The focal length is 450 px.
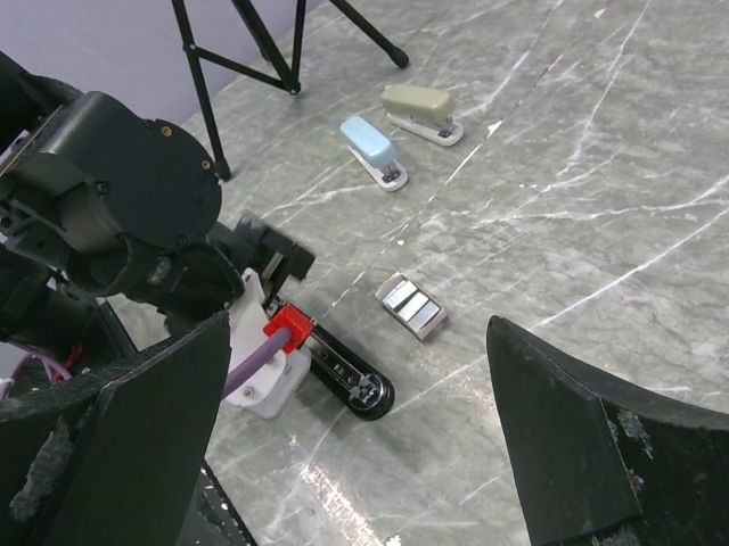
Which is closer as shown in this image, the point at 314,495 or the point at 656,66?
the point at 314,495

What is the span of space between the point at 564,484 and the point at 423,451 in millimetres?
240

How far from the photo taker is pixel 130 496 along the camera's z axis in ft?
0.29

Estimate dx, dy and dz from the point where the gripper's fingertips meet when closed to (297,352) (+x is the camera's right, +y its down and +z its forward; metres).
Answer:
(-0.034, 0.025, 0.088)

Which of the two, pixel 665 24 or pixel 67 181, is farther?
pixel 665 24

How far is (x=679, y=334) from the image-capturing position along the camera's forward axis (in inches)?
11.48

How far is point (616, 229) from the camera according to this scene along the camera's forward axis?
0.35m

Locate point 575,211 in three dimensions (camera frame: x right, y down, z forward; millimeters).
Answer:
(169, -50, 372)

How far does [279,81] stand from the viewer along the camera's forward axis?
627 millimetres

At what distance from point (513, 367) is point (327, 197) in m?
0.40

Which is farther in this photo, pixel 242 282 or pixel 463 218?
pixel 463 218

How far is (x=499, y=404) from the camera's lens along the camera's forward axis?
134 mm

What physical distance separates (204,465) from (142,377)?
1.064ft

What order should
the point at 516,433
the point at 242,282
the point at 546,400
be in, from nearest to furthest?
1. the point at 546,400
2. the point at 516,433
3. the point at 242,282

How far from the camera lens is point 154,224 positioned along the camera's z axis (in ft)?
0.61

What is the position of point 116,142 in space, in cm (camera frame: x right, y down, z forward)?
(-10.2, -5.1, 17.6)

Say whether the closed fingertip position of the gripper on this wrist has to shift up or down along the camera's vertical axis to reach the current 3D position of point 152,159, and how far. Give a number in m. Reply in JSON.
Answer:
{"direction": "up", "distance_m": 0.065}

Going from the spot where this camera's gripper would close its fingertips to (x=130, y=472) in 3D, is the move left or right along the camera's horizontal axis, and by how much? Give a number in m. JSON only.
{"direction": "left", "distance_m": 0.043}

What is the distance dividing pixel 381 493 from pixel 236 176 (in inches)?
17.29

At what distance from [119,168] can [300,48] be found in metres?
0.47

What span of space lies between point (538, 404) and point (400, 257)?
31.5 centimetres

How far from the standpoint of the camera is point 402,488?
30.4cm

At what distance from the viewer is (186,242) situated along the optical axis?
0.20 meters

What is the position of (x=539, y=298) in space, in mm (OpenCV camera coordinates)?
(127, 21, 342)

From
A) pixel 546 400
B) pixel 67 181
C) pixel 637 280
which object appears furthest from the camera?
pixel 637 280

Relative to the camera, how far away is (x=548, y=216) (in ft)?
1.24

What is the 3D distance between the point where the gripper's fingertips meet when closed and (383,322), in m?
0.24
